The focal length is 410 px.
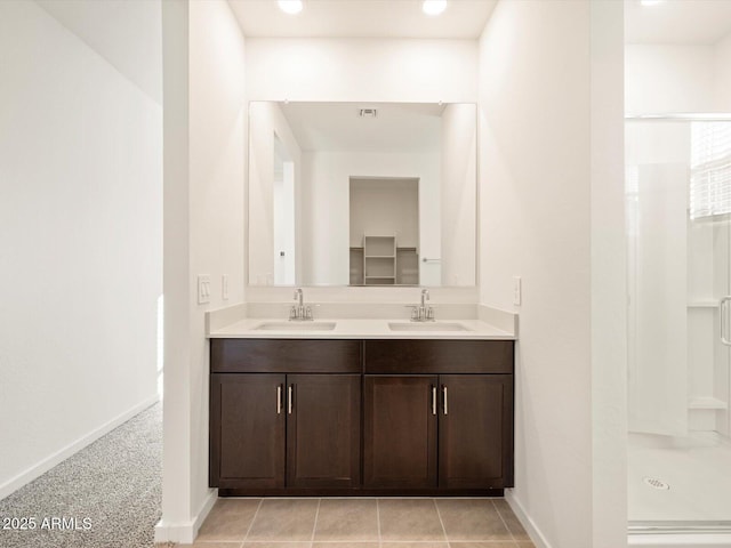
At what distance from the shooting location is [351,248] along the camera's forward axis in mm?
2688

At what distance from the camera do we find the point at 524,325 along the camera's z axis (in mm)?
1942

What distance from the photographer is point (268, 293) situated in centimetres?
264

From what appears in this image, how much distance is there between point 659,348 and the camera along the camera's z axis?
8.50 feet

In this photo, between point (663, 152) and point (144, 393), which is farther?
point (144, 393)

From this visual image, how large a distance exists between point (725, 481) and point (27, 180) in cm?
406

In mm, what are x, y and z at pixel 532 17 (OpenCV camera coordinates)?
(742, -1138, 1811)

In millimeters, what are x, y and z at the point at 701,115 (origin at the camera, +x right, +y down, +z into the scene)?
(1784, -839, 2164)

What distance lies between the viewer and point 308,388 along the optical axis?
6.73ft

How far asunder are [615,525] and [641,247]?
185cm

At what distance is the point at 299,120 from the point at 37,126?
1.51 metres

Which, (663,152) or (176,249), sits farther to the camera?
(663,152)

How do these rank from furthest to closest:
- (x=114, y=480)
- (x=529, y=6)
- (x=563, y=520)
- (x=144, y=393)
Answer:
(x=144, y=393) → (x=114, y=480) → (x=529, y=6) → (x=563, y=520)

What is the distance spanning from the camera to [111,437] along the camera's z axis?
112 inches

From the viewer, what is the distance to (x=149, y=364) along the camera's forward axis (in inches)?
137

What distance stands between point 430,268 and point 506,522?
56.4 inches

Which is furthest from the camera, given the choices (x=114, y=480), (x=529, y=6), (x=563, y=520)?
(x=114, y=480)

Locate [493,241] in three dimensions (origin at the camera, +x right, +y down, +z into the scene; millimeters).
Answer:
(737, -187, 2340)

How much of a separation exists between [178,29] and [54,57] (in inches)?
50.9

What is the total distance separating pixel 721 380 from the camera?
2594 mm

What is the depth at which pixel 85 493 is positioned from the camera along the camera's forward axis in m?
2.13

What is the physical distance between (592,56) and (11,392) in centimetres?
307

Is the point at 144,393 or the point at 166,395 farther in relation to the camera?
the point at 144,393
